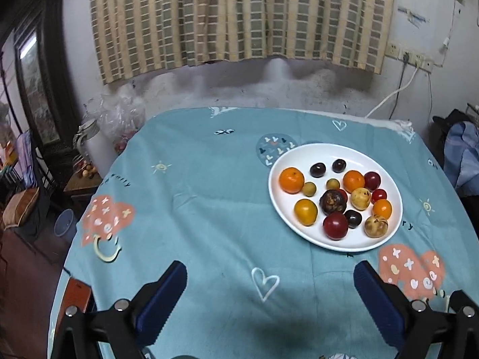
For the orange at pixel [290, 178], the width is 44 mm.
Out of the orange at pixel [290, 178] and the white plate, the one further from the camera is the white plate.
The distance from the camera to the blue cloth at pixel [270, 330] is 234 mm.
